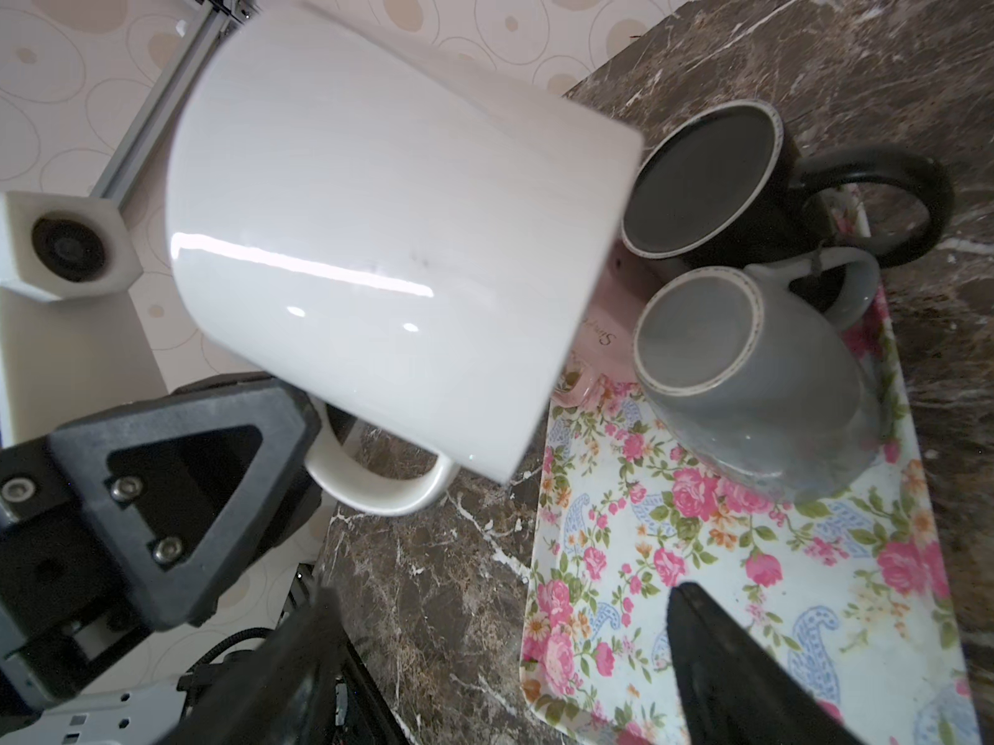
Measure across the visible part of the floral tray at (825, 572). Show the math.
Physical size ≈ 22.0 cm
Opposite edges: (528, 601), (932, 516)
Size in pixels = √((932 − 528)² + (601 − 516)²) = 413 px
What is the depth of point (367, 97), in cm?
7.5
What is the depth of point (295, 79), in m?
0.075
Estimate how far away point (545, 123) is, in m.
0.079
